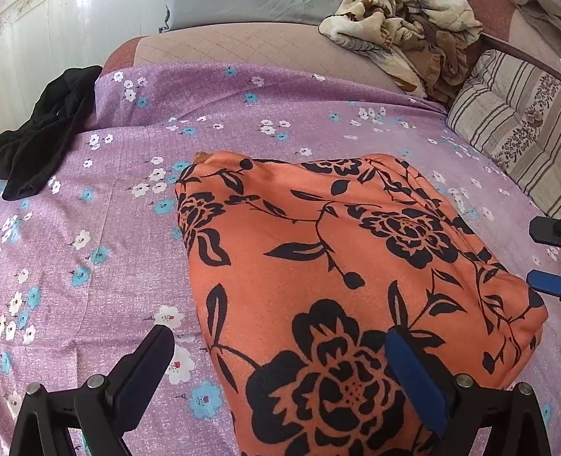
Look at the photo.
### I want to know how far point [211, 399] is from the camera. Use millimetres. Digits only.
120

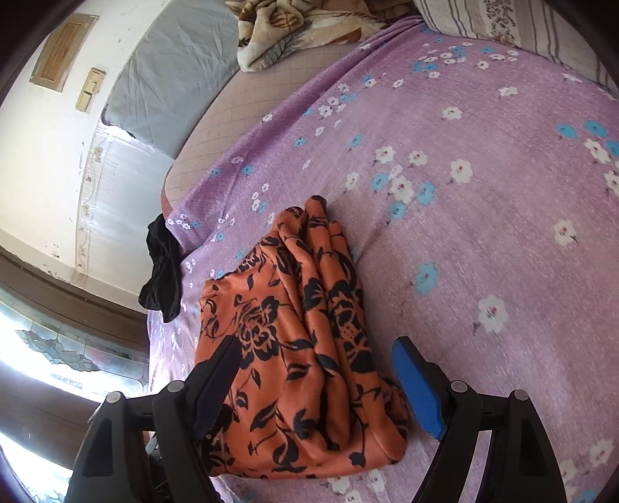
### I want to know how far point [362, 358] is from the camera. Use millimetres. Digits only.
138

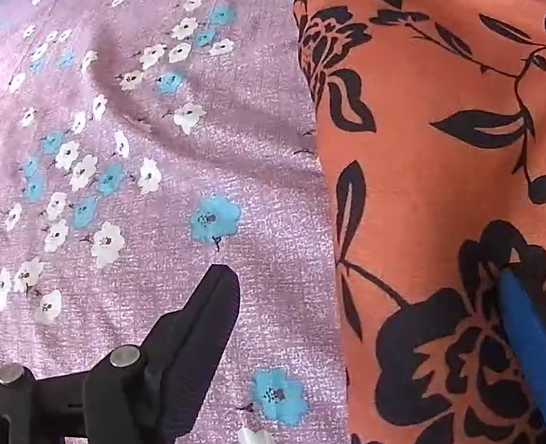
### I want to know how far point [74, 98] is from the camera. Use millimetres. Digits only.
298

